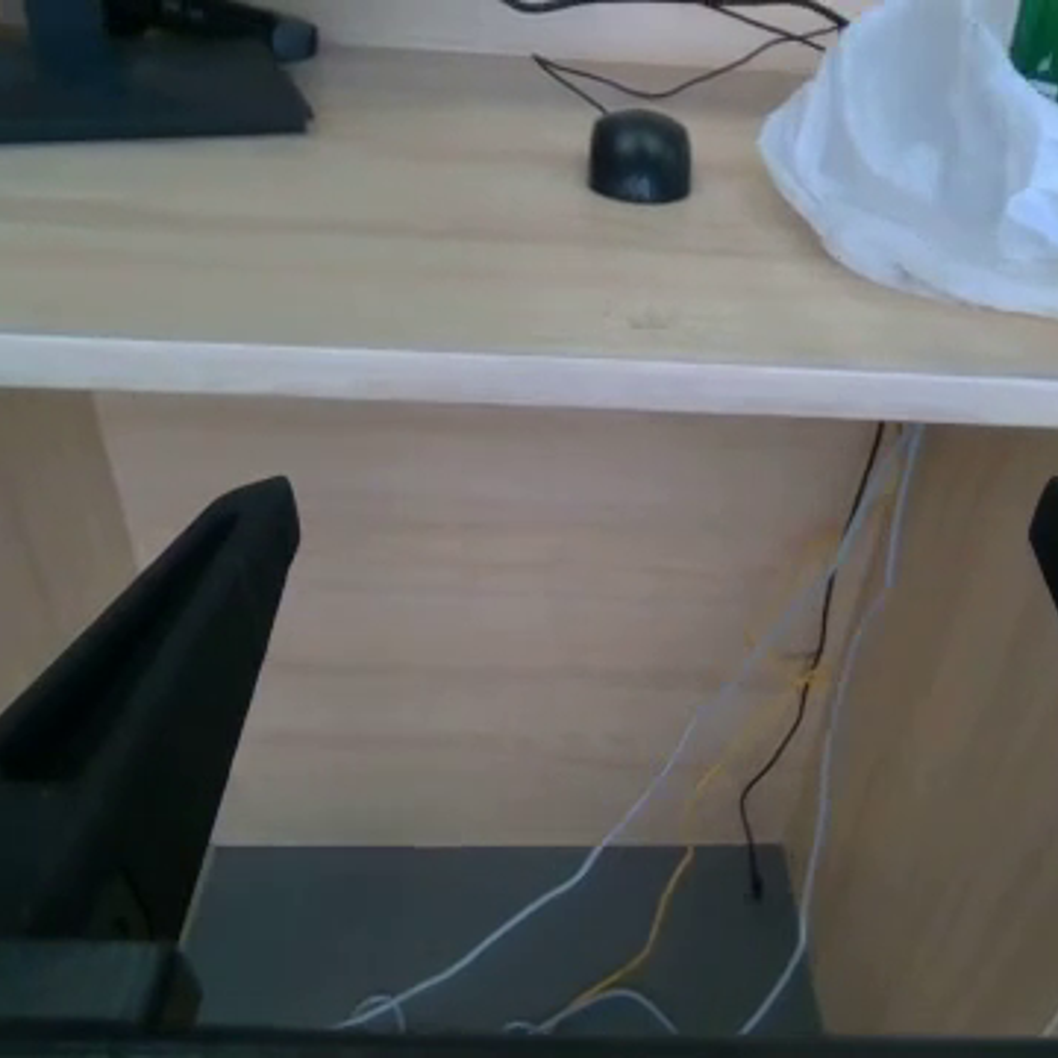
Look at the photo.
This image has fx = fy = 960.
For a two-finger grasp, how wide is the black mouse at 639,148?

~47 mm

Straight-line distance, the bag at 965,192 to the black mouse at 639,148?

~168 mm

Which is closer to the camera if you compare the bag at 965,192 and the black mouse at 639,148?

The bag

